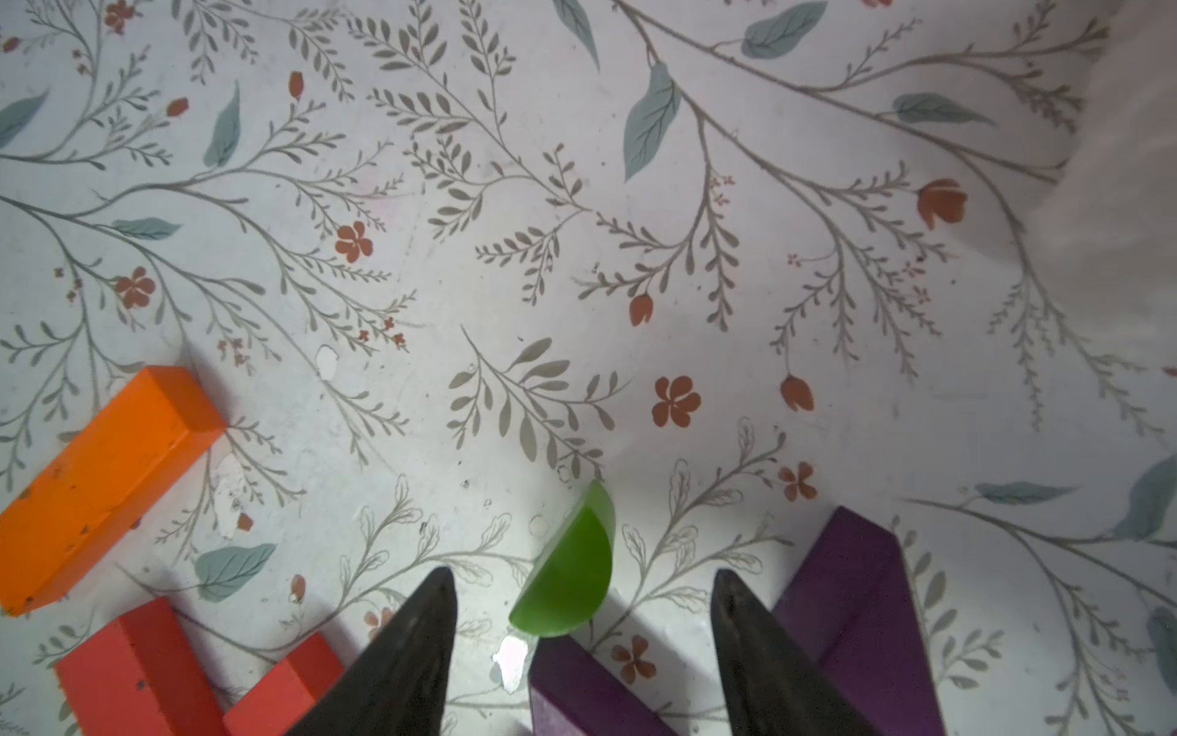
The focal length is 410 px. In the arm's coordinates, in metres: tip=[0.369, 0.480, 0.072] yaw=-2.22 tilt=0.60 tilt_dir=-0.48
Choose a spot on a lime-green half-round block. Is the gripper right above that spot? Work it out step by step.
Lime-green half-round block: pixel (570, 573)
Where the gripper would land: (592, 573)
Gap right in the image ≈ -0.006 m
Gap up in the image ≈ -0.001 m
Image right, in the arm's axes = (cos(yaw), sin(yaw)) = (cos(-2.22), sin(-2.22)) = (-0.605, -0.797)
Image up, in the arm's axes = (-sin(yaw), cos(yaw)) = (0.797, -0.605)
Move = gap right × image right + gap up × image up = -0.006 × (-0.605, -0.797) + (-0.001) × (0.797, -0.605) = (0.003, 0.005) m
New position = tip + move = (0.369, 0.480) + (0.003, 0.005) = (0.372, 0.485) m
Distance to move = √(0.003² + 0.005²) = 0.006 m
Lined up (within 0.02 m)? 0.006 < 0.02, so yes
